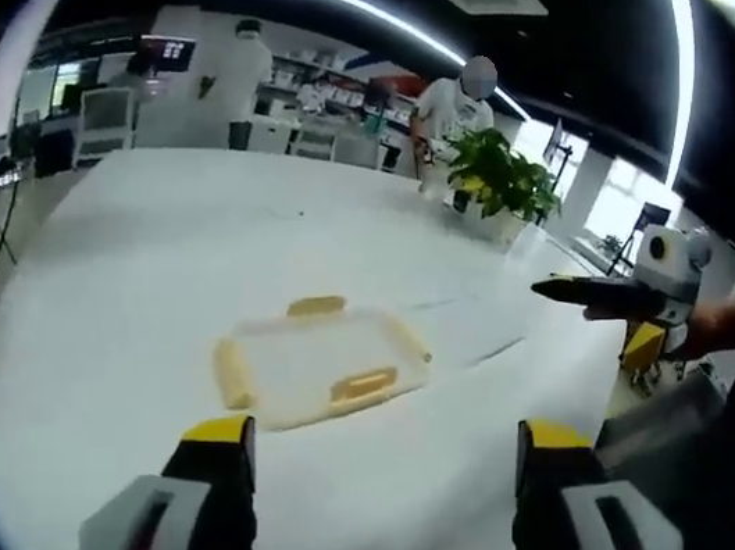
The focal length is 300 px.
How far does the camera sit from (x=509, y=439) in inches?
9.05

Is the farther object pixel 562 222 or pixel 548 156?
pixel 562 222

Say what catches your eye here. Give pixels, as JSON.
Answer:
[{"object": "big white table", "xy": [129, 263]}]

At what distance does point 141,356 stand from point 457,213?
1.05 m

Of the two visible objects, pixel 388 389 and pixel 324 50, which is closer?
pixel 388 389

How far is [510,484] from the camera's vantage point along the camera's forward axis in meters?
0.18

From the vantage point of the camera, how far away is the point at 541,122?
4.75 m

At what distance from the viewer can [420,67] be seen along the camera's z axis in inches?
191.08

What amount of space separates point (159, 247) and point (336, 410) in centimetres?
31.3

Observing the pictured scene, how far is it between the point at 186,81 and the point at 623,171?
6839 mm

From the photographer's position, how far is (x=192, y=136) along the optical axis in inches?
75.66

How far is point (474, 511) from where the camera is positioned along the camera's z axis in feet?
0.52

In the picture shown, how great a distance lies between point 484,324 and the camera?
407mm

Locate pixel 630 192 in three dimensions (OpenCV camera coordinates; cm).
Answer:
(492.8, -166.4, 372.7)

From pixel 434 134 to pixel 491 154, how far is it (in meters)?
0.90

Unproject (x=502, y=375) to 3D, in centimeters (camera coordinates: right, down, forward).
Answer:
(16.3, 12.2, 31.5)

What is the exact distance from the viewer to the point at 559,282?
240 millimetres

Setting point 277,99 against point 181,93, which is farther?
point 277,99
